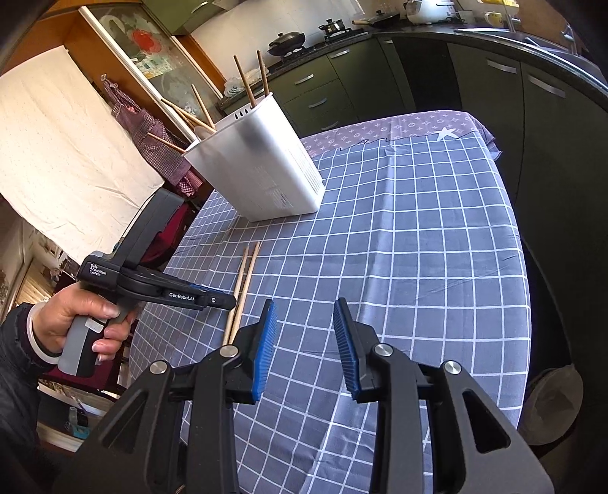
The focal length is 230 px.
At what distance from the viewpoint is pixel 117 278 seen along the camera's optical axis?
151mm

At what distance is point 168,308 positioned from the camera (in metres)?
0.366

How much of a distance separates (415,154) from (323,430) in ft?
1.110

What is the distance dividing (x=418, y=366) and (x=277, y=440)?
17.1cm

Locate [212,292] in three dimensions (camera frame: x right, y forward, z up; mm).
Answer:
(-98, 242, -46)

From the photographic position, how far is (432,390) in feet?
0.202

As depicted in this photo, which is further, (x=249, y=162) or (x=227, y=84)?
(x=227, y=84)

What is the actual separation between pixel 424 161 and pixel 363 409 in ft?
0.958

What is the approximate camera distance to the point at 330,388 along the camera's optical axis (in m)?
0.172

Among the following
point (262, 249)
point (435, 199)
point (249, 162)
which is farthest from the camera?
point (262, 249)

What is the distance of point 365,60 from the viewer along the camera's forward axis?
1.202m

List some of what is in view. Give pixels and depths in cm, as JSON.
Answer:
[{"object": "white plastic holder", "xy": [266, 167], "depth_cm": 25.3}]

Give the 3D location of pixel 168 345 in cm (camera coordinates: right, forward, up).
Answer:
(-21.3, 30.7, -15.1)

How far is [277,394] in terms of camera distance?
18.9 centimetres

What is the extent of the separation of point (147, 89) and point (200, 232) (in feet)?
3.547

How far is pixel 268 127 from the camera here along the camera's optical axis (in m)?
0.215

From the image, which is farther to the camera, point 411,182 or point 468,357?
point 411,182

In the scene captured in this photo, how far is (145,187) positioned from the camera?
3.490 ft
